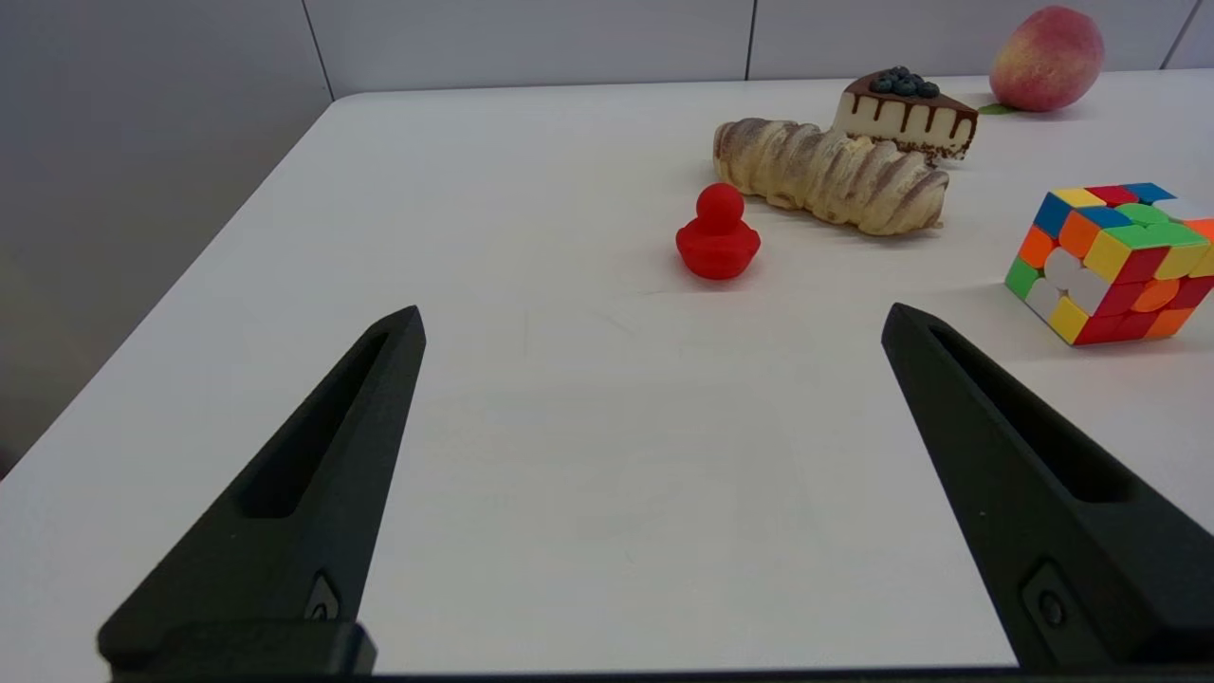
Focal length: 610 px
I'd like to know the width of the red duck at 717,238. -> about 1.5 inches
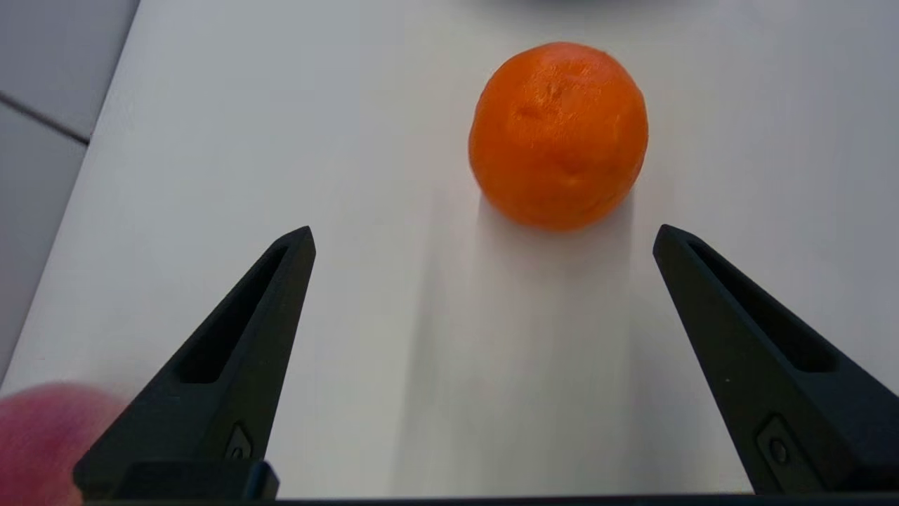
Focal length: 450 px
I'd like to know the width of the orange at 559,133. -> about 2.7 inches
